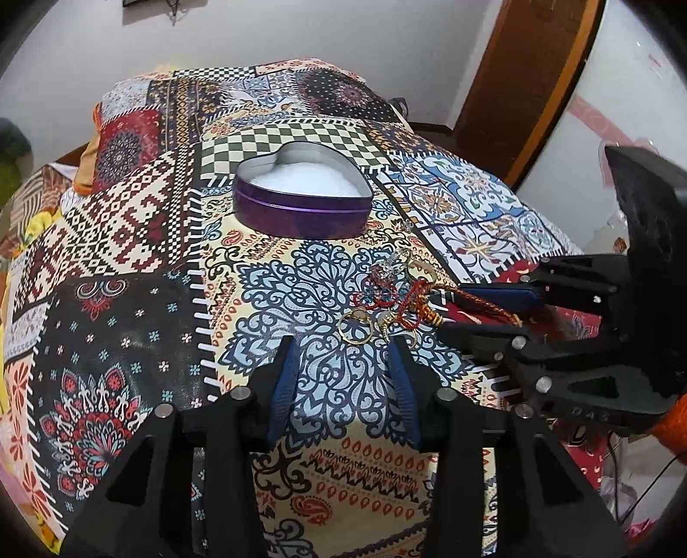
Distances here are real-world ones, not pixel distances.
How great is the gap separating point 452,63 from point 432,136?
0.647m

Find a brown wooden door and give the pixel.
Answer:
(530, 80)

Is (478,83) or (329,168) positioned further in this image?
(478,83)

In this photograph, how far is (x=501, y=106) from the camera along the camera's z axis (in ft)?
4.371

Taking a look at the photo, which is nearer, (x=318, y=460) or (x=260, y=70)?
(x=318, y=460)

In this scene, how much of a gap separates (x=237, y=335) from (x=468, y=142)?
7.182ft

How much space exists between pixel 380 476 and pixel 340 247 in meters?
0.142

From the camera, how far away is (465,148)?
1.769 meters

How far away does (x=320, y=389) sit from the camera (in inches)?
4.40

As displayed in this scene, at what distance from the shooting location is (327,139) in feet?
0.909

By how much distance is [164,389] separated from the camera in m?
0.105

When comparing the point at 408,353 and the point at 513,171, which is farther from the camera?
the point at 513,171

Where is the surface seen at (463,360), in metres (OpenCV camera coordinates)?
(0.065, 0.044, 0.129)

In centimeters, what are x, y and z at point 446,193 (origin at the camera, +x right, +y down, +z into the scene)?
(11.1, -9.2, 26.2)

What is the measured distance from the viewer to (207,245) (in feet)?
0.527

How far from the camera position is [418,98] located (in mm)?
1559

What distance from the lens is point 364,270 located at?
170 mm

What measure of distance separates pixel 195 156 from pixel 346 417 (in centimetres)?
26.0
